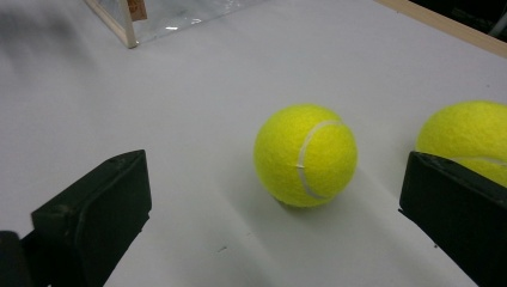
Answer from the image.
Operator: teleop here, will the yellow-green tennis ball located at <305, 151> fit between the pads at 5 centimeters open? Reply YES or NO.
Robot: NO
